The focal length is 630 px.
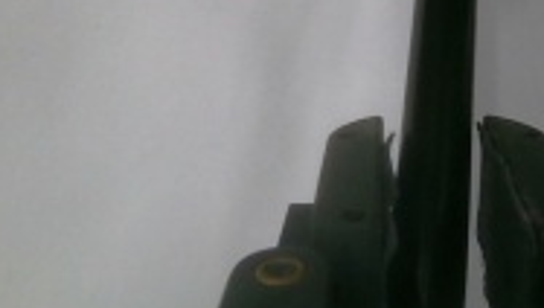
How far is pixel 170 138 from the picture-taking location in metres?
0.178

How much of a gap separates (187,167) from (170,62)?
0.101 feet

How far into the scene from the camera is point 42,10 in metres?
0.192

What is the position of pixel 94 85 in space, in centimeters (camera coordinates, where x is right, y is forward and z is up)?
(-4.8, 18.4, 1.9)

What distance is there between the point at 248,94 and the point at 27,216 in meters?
0.066

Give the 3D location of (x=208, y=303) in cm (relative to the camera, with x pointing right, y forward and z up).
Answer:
(-1.5, 16.7, -3.8)

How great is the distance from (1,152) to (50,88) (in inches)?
0.84

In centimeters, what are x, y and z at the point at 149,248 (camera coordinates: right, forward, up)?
(-3.1, 17.2, -2.4)

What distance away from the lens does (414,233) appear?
7.9cm

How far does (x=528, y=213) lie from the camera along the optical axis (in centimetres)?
7.0

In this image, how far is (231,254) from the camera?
169mm

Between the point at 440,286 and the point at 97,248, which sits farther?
the point at 97,248

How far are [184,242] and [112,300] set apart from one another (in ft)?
0.075

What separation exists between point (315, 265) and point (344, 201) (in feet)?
0.042

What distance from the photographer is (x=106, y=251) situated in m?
0.173

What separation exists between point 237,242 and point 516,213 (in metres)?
0.104

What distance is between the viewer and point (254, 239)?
16.9 cm

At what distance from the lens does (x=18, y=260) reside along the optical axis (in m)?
0.175

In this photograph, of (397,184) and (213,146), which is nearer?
(397,184)

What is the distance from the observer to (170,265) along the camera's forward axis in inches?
6.70
